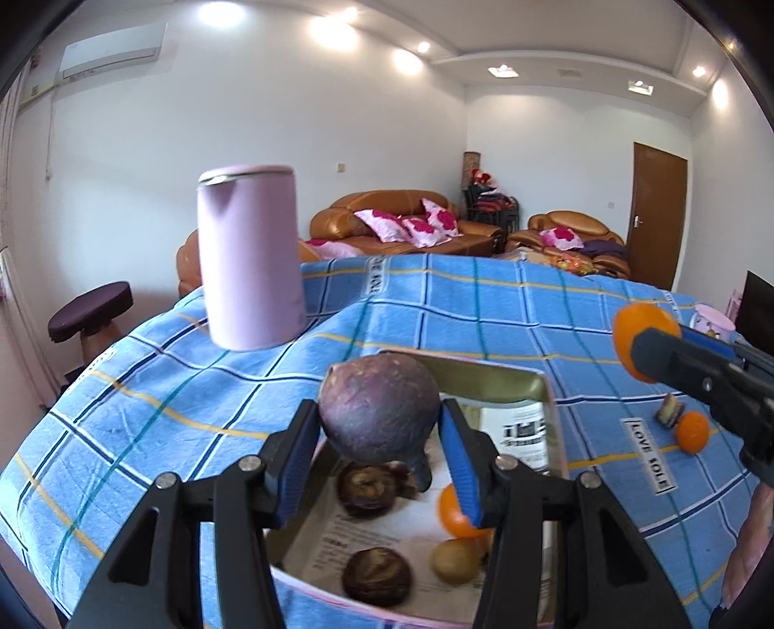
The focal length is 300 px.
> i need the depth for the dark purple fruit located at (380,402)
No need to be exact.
100 mm.
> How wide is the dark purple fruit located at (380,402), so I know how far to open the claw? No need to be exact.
43 mm.
